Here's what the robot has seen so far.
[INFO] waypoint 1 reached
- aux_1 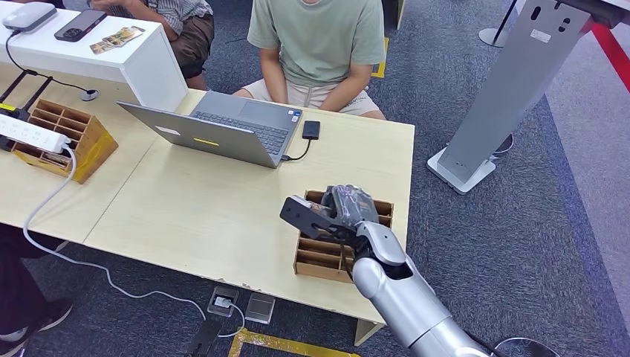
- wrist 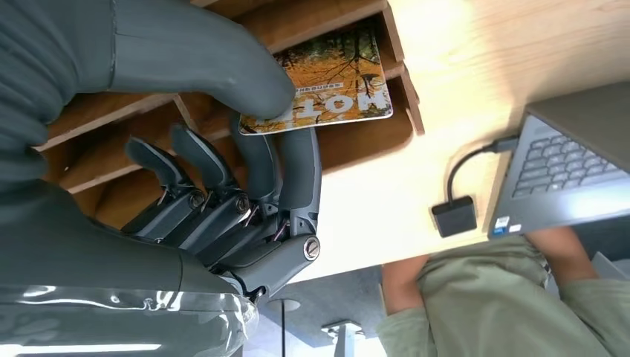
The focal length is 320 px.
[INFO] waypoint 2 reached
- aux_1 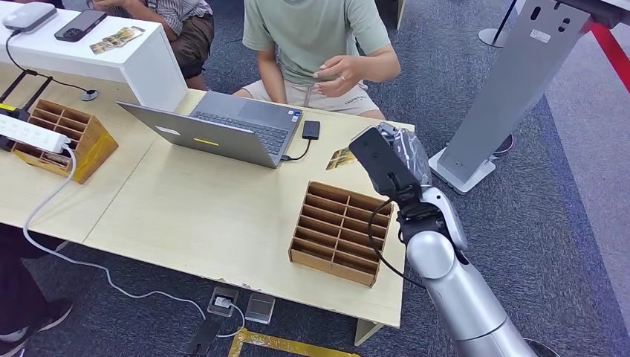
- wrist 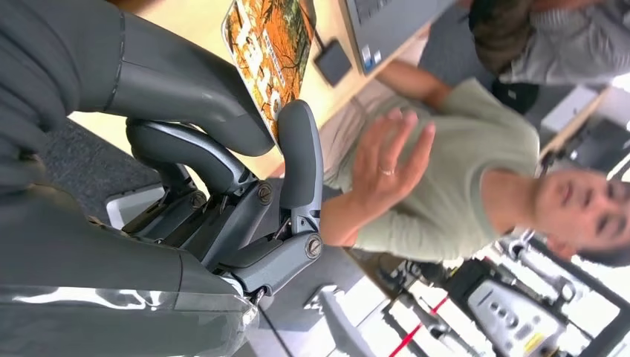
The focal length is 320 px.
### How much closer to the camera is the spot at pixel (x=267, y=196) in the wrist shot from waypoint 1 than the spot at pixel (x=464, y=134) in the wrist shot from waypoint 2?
20.8 in

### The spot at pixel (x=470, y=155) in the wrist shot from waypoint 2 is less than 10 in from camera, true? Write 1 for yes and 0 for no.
0

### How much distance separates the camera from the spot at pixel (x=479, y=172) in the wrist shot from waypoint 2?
26.0 in

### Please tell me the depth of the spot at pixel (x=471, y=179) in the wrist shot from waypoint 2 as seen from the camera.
26.0 in

